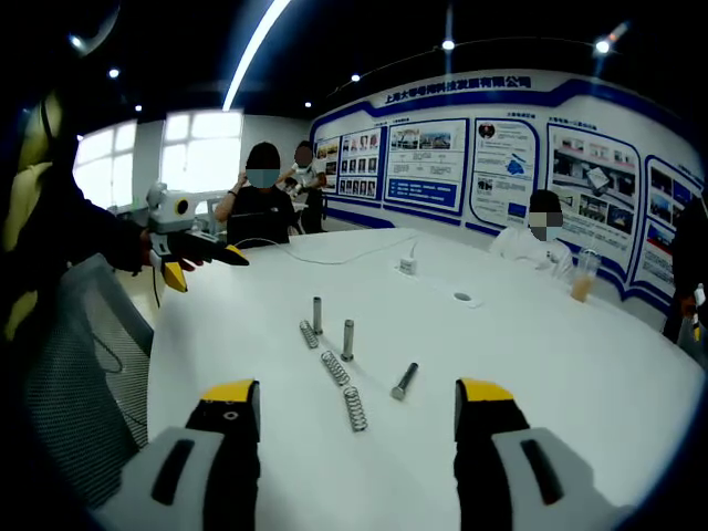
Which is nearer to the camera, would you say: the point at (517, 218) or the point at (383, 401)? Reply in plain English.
Between the point at (383, 401) and the point at (517, 218), the nearer to the camera turns out to be the point at (383, 401).

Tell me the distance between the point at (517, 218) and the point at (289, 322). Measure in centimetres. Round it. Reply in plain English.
The estimated distance from the point at (289, 322) to the point at (517, 218) is 213 centimeters.

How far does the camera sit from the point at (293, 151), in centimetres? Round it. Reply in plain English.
Seen from the camera, the point at (293, 151) lies at a depth of 447 centimeters.

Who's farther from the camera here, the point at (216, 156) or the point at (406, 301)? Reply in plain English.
Checking the point at (216, 156) against the point at (406, 301), the farther from the camera turns out to be the point at (216, 156).

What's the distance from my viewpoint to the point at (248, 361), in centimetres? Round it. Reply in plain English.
The distance from the camera to the point at (248, 361) is 26 centimeters.

